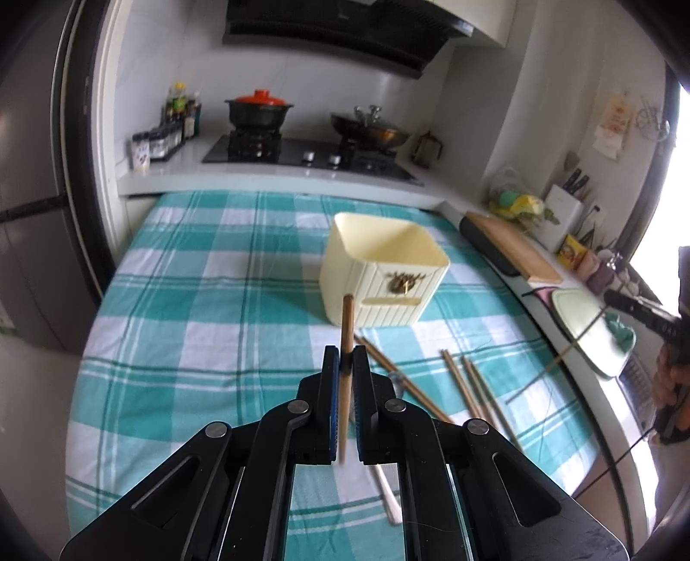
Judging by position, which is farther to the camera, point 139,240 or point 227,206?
point 227,206

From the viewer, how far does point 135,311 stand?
0.31 metres

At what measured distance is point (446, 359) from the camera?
0.39 meters

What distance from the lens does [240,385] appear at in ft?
0.95

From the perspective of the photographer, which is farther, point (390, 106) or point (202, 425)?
point (390, 106)

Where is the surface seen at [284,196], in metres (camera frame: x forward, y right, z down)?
(0.680, -0.156, -0.239)

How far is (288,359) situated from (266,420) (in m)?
0.28

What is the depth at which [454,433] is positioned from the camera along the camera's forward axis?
0.201 feet

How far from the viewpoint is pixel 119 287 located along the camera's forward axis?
332mm

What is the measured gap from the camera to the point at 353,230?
421 millimetres

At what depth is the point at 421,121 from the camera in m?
1.16

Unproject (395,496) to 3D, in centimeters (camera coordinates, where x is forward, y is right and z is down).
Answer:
(22.2, 5.8, 23.3)

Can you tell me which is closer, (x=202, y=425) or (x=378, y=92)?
(x=202, y=425)

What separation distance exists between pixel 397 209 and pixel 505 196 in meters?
0.47

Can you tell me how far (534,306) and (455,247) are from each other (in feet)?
0.94

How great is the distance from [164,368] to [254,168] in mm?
584

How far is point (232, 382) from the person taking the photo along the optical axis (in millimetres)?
290
